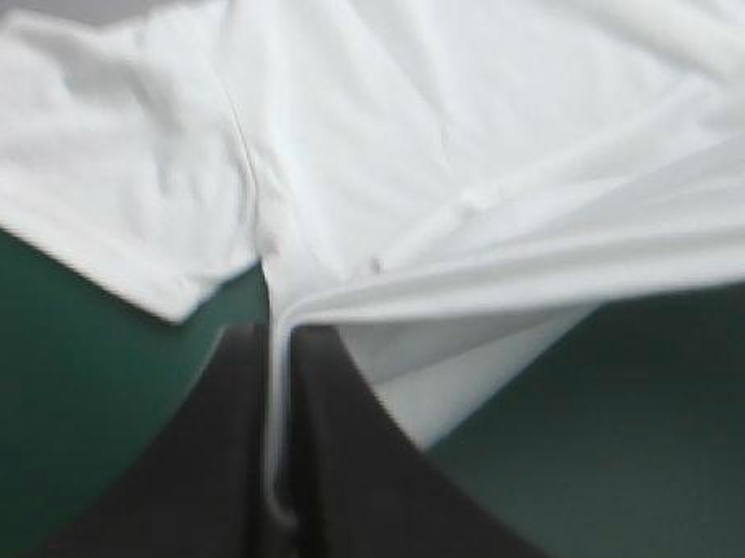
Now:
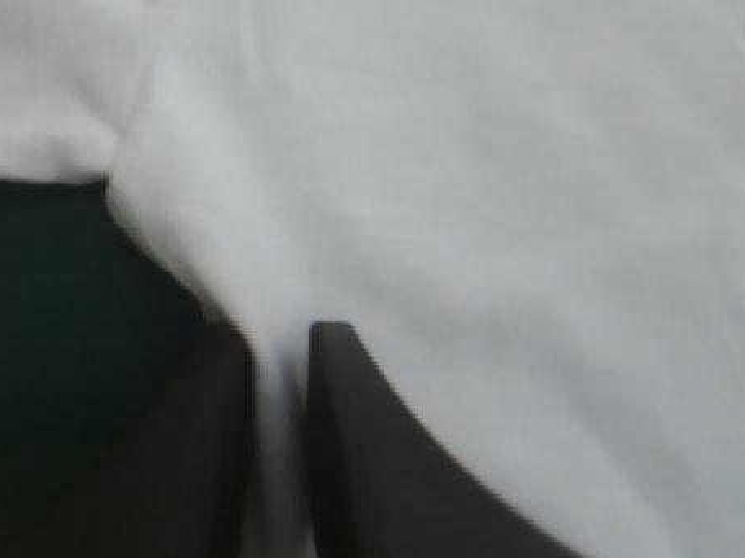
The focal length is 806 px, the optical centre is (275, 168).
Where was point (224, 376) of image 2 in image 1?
on the gripper
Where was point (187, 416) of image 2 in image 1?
on the gripper
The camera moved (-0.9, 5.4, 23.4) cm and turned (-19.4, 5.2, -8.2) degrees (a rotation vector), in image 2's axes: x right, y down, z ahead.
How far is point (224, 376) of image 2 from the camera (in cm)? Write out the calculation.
Match in image 1: it moves with the camera, so can't triangulate
Estimated depth ≈ 9.8 cm
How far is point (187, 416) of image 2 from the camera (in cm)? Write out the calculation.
Match in image 1: it moves with the camera, so can't triangulate
Estimated depth ≈ 8.9 cm
